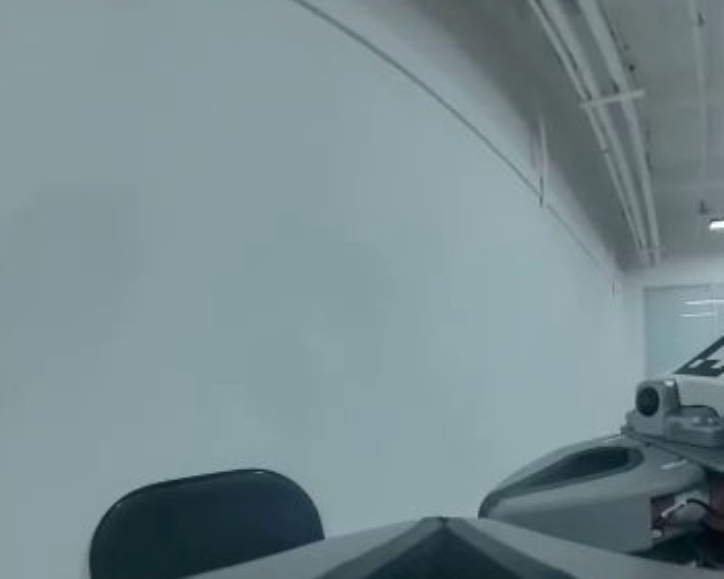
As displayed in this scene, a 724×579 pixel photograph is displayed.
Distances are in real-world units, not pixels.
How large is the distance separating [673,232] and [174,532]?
214.09 inches

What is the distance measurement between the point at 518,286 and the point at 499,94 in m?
1.020

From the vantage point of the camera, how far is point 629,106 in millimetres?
1290

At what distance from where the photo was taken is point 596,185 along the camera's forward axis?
2.470m

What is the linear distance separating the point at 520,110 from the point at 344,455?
1918 mm

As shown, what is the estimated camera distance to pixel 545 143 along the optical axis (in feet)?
5.567

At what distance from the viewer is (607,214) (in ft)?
8.474

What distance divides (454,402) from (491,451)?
12.44 inches

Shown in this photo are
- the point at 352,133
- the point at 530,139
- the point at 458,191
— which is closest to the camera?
the point at 352,133

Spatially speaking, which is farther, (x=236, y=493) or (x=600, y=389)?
(x=600, y=389)

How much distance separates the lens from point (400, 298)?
858 mm

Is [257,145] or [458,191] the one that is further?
[458,191]

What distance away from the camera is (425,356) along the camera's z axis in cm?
87.3

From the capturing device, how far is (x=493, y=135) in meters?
1.323

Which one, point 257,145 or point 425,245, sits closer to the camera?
point 257,145

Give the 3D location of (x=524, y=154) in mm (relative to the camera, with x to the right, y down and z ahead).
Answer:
(808, -758, 1507)

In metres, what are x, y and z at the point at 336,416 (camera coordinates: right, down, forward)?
(-0.067, 0.285, 0.682)

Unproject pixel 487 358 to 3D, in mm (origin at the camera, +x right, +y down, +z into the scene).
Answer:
(450, 243, 1050)

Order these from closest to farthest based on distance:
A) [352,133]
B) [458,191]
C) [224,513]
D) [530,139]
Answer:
[224,513] < [352,133] < [458,191] < [530,139]

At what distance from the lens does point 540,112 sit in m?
1.807

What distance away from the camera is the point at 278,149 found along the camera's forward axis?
2.355ft

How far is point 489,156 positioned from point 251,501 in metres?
1.458

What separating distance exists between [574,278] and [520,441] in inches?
48.01
